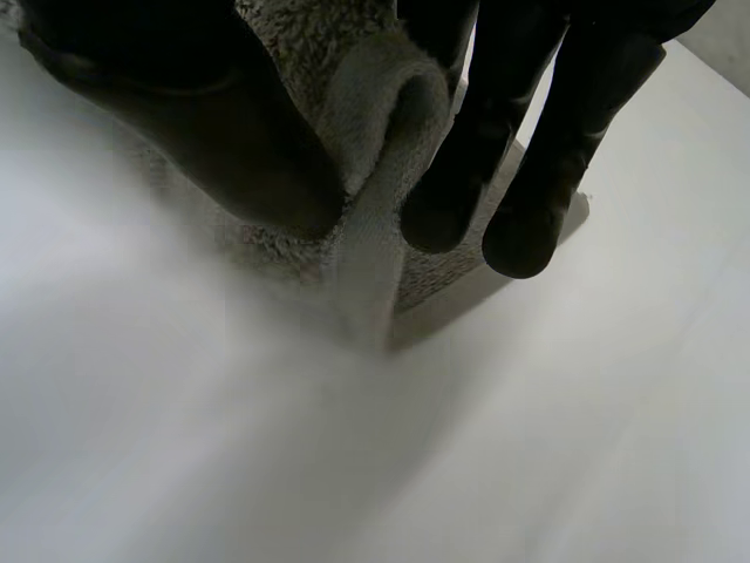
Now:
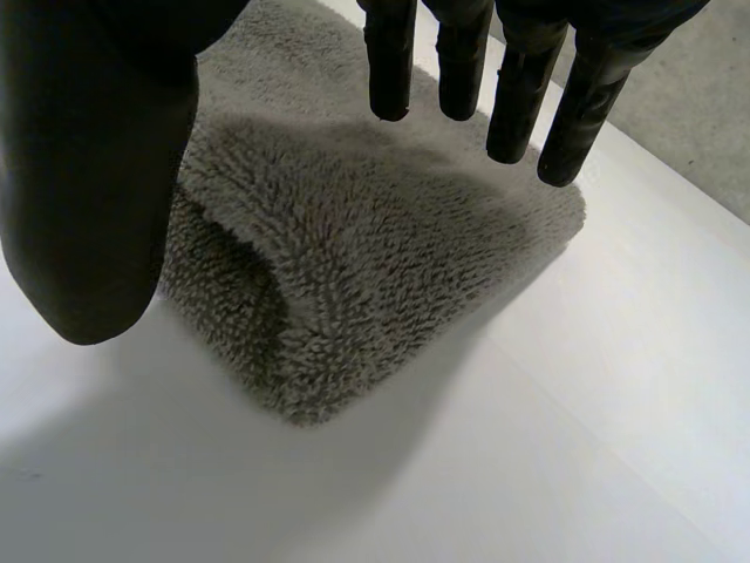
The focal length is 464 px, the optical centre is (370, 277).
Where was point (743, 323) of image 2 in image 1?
[674, 215]
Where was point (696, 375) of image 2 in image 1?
[581, 248]
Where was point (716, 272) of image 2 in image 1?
[679, 173]
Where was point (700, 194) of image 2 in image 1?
[729, 95]
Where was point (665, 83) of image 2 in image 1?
out of view
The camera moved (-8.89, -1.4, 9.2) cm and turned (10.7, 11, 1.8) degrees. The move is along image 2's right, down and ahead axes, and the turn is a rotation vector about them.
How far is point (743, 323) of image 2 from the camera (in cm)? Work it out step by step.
Match in image 1: (674, 215)
Lens distortion: small
With the camera's turn undone = (674, 215) rotated by (-10.7, -11, -1.8) degrees = (557, 297)
Shift in x = 557 − 743 = -186 px
Pixels from centre = 557 − 370 = 187 px
Depth = (focal length × move right − pixels from centre × move ahead) / shift = (464 × (-8.89) − 187 × 9.2) / (-186) = (-4124.96 − 1720.4) / (-186) = -5845.36 / (-186) = 31.4 cm
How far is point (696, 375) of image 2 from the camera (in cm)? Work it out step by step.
Match in image 1: (581, 248)
Lens distortion: small
With the camera's turn undone = (581, 248) rotated by (-10.7, -11, -1.8) degrees = (482, 329)
Shift in x = 482 − 696 = -214 px
Pixels from centre = 482 − 370 = 112 px
Depth = (focal length × move right − pixels from centre × move ahead) / shift = (464 × (-8.89) − 112 × 9.2) / (-214) = (-4124.96 − 1030.4) / (-214) = -5155.36 / (-214) = 24.1 cm
